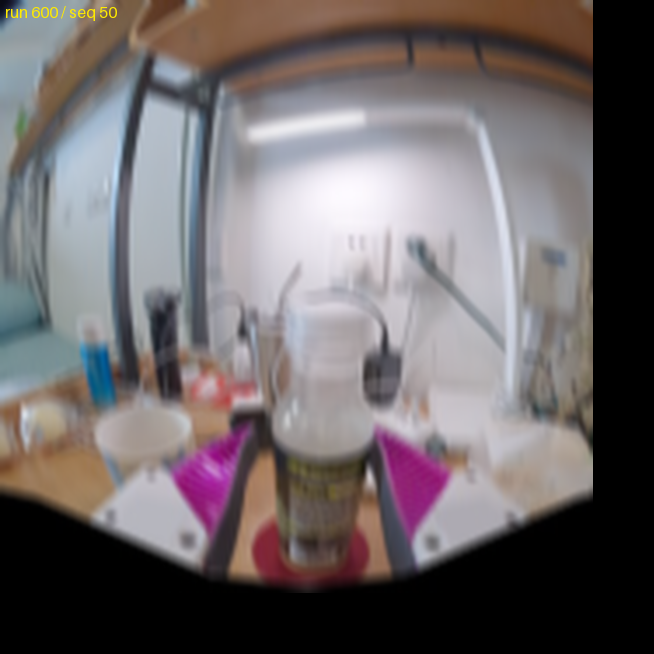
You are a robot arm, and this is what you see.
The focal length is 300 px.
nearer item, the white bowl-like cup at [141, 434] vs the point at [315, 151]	the white bowl-like cup at [141, 434]
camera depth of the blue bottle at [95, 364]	31.7 cm
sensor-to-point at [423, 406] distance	37.3 cm
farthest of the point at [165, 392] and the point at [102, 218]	the point at [102, 218]
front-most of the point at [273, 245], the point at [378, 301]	the point at [378, 301]
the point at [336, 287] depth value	46.8 cm
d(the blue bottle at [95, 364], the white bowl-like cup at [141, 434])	15.2 cm
